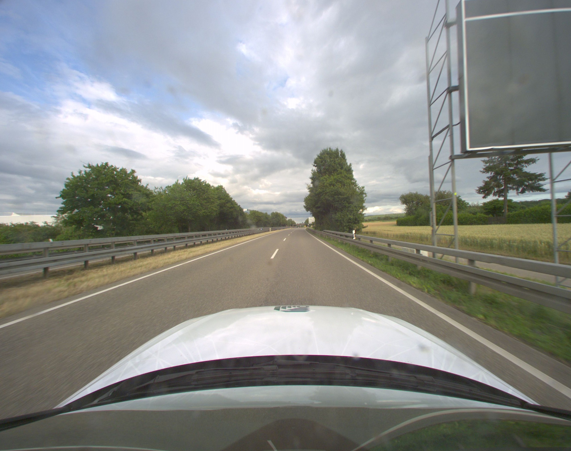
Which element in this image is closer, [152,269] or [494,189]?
[152,269]

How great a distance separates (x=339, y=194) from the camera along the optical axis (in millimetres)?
26429

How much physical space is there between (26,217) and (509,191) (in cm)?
11411

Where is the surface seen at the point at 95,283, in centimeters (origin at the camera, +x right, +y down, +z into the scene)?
(-509, 153, 588)

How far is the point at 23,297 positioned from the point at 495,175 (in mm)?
52885

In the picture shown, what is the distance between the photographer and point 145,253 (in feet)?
43.7

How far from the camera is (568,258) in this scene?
1007cm

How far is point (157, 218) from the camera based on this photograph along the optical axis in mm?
35050

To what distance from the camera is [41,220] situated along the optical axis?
204ft

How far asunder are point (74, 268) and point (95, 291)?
5406mm

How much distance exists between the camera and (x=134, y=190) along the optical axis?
26662 millimetres

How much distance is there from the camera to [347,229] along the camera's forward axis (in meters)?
23.9

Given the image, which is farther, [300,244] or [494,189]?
[494,189]

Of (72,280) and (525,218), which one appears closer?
(72,280)

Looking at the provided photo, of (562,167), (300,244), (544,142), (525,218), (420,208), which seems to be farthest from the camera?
(420,208)

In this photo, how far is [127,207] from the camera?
82.7 feet

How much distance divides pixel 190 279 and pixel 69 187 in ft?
87.1

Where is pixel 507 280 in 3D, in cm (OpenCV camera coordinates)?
(359, 87, 343)

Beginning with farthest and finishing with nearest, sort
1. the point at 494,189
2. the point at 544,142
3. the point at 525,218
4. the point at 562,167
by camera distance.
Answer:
the point at 494,189
the point at 525,218
the point at 562,167
the point at 544,142

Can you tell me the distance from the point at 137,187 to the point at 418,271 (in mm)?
32012

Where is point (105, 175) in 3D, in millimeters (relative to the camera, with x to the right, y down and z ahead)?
(-20486, -5650, 24882)

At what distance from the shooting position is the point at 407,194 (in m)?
66.0

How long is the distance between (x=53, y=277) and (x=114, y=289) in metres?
4.10
